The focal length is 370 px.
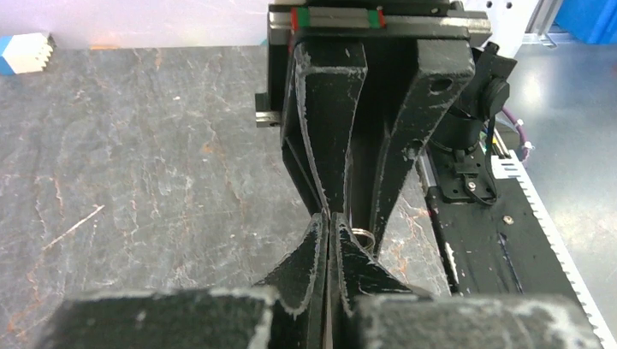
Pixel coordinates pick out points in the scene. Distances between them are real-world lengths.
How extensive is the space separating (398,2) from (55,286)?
1.328ft

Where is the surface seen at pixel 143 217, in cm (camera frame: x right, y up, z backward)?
(-18.1, -4.8, -42.1)

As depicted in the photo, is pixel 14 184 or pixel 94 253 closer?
pixel 94 253

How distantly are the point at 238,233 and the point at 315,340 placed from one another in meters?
0.36

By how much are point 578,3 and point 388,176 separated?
0.71 m

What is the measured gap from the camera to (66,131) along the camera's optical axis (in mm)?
520

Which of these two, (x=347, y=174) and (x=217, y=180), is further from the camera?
(x=217, y=180)

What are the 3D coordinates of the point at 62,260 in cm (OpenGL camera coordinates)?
(-24.7, -8.7, -38.9)

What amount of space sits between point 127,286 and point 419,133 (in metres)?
0.34

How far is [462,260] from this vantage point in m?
0.37

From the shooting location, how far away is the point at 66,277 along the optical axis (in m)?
0.38

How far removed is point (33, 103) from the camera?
22.11 inches

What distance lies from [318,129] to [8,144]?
0.54 metres

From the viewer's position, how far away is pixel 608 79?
56.6cm

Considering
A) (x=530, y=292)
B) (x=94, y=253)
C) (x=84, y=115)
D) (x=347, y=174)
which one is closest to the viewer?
(x=347, y=174)

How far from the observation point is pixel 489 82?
365mm

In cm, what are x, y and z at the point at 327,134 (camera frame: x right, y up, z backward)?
(0.7, 1.5, -13.6)

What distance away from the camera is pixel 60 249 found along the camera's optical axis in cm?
39.7

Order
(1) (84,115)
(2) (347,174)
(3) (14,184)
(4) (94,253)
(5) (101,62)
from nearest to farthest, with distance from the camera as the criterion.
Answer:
(2) (347,174) → (4) (94,253) → (3) (14,184) → (1) (84,115) → (5) (101,62)

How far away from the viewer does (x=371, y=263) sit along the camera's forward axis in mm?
96

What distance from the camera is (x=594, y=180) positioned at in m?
0.43

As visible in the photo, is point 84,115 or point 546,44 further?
point 546,44

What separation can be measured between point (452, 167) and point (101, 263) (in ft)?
1.31
